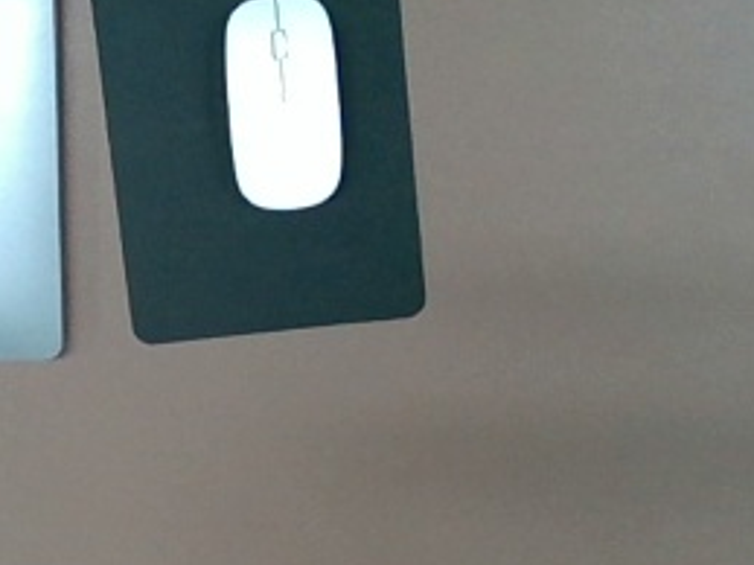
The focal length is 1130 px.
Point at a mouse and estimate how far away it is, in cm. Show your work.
Position in the image: (280, 45)
Edges: (227, 106), (340, 97)
Size in pixels = √((340 − 227)² + (106 − 97)²) = 113 px
True size ≈ 6.0 cm
Depth = focal length × true size / size in pixels = 1130 × 6.0 / 113 = 60.0 cm
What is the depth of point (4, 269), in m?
0.63
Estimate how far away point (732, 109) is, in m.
0.61
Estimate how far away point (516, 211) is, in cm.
62.2
